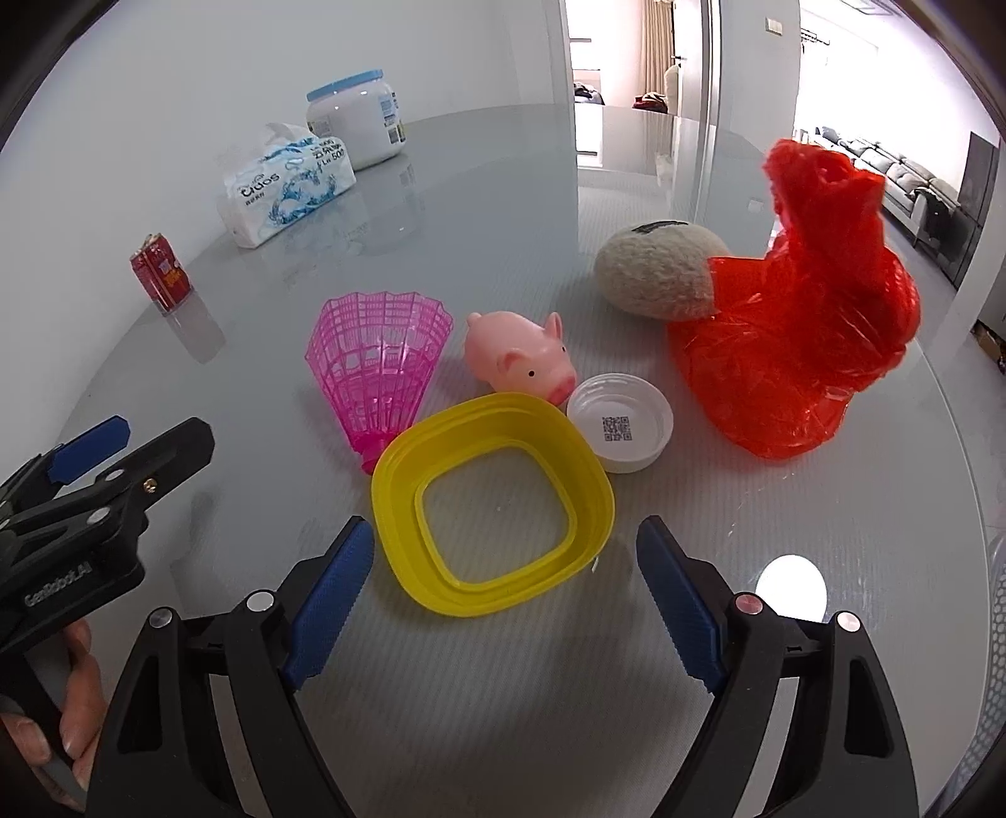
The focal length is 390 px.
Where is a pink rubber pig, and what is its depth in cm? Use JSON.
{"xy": [521, 362], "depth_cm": 13.9}
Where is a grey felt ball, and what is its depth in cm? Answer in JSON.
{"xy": [657, 268], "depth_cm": 14.1}
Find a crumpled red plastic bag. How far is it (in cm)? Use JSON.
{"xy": [799, 321], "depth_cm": 7.5}
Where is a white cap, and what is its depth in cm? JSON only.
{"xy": [620, 428], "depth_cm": 14.5}
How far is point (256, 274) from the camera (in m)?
0.292
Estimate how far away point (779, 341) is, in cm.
9.3
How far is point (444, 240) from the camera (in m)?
0.261
